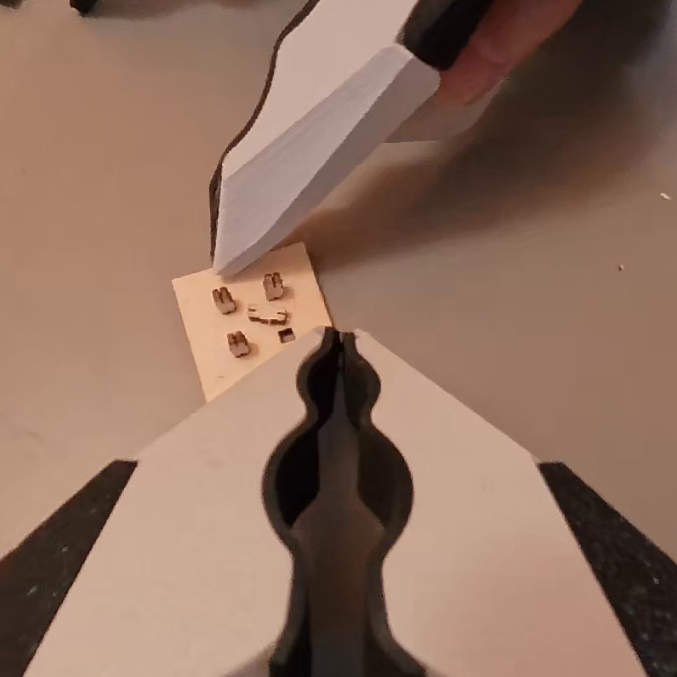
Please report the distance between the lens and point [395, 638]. around 6.9 centimetres
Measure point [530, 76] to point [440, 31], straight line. around 7.7 centimetres
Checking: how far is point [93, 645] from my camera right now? around 6.8 centimetres
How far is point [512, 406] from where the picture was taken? around 15.2 centimetres
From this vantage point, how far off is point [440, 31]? around 11.6 centimetres
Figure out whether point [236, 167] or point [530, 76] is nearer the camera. point [236, 167]
